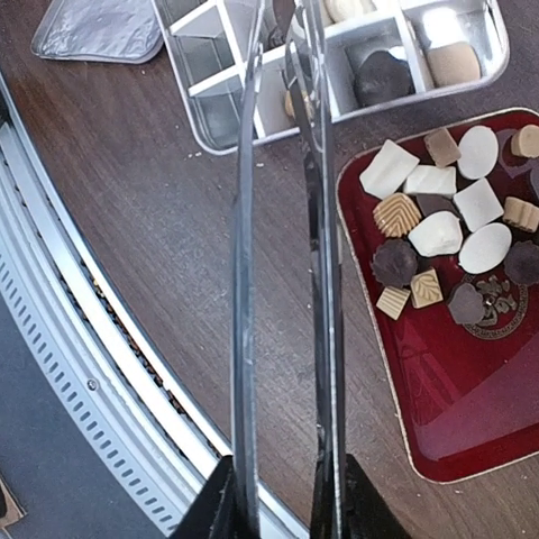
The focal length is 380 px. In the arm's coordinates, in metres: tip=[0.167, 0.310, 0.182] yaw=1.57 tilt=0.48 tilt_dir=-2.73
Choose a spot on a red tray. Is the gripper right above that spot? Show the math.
Red tray: pixel (492, 395)
Going straight down, the gripper lands at: (338, 350)
Offset right in the picture ≈ 0.115 m
Offset up in the picture ≈ -0.038 m
Picture right, in the arm's axes = (cos(yaw), sin(yaw)) = (cos(1.57), sin(1.57)) = (0.001, 1.000)
Picture up, in the arm's axes = (-sin(yaw), cos(yaw)) = (-1.000, 0.001)
Move = offset right * picture right + offset up * picture up = 0.115 * (0.001, 1.000) + (-0.038) * (-1.000, 0.001) = (0.038, 0.115) m
New position = tip + move = (0.167, 0.310) + (0.038, 0.115) = (0.205, 0.425) m
Length of the move = sqrt(0.038^2 + 0.115^2) = 0.121 m
Lined up (within 0.02 m)? 0.121 >= 0.02, so no
